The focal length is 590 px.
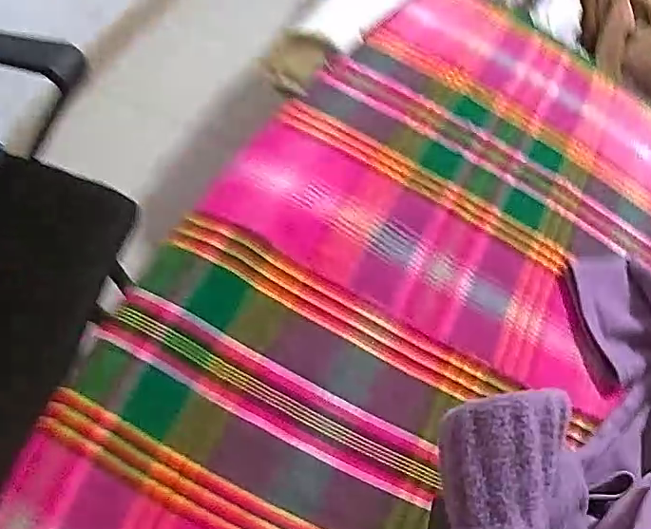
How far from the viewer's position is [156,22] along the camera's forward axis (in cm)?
136.8

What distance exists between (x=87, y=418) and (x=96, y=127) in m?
1.034

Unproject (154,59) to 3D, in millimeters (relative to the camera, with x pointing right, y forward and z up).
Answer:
(-428, 1307, 491)

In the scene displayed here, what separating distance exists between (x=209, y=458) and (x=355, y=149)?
0.243m

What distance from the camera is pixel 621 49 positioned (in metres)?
0.945

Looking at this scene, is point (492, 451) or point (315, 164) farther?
point (315, 164)

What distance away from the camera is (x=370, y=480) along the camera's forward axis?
31.5 cm

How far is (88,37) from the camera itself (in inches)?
48.48

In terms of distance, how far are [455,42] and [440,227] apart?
225 millimetres

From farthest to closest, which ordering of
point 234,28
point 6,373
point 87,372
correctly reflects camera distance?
point 234,28 > point 6,373 > point 87,372

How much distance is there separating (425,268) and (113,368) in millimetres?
213

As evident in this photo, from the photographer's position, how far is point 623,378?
0.377m

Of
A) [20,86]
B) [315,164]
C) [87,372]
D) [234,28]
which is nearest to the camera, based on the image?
[87,372]

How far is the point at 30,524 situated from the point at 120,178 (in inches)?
38.03

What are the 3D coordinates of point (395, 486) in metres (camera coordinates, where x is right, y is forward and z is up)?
(0.037, 0.316, -0.127)

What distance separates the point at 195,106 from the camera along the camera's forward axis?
4.133 feet

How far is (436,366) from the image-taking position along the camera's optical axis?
0.360 m

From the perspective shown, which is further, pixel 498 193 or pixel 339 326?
pixel 498 193

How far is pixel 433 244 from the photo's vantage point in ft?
1.331

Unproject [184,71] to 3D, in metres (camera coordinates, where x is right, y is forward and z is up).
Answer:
(-0.347, 1.306, 0.453)

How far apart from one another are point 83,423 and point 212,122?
1.034 metres

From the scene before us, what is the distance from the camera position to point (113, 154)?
3.825 feet

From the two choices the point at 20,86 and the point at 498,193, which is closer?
the point at 498,193
